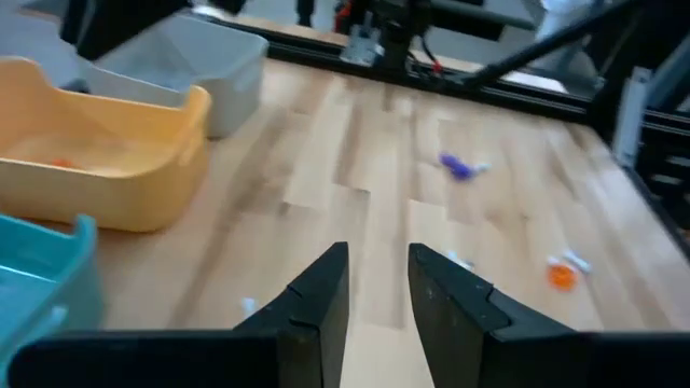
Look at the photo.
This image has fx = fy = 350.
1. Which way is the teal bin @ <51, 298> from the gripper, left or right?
Left.
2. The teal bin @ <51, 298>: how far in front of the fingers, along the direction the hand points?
Approx. 5.1 cm.
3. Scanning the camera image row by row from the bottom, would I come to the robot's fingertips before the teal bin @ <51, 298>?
No.
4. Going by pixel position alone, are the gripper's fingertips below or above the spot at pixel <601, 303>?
Above.
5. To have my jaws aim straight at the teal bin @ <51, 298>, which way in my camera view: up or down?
Down.
